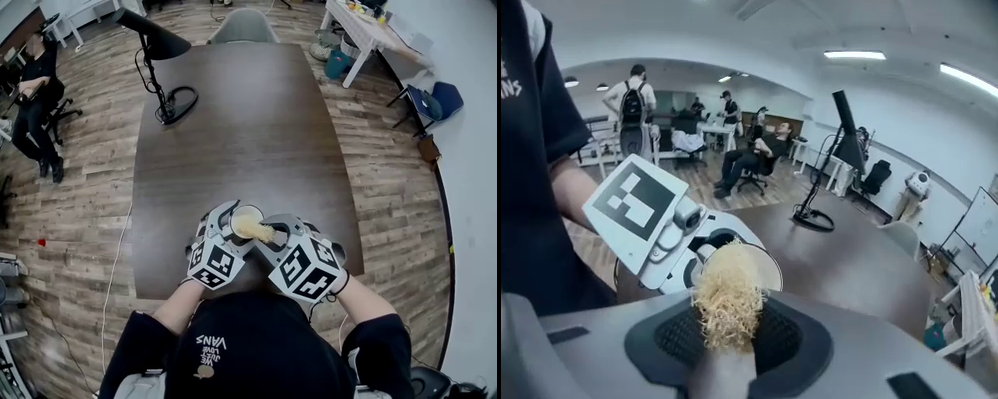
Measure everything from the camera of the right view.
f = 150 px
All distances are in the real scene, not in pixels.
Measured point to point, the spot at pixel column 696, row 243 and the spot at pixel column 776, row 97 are 5.8 metres apart.
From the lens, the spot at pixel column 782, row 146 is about 2.1 metres away.
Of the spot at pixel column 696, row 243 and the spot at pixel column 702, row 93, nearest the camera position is the spot at pixel column 696, row 243.
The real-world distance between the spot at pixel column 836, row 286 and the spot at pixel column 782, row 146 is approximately 2.0 metres.
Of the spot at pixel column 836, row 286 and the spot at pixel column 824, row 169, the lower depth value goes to the spot at pixel column 836, row 286.
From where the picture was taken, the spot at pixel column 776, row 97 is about 4.7 metres away.
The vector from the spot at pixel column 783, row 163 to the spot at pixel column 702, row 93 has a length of 3.6 metres.
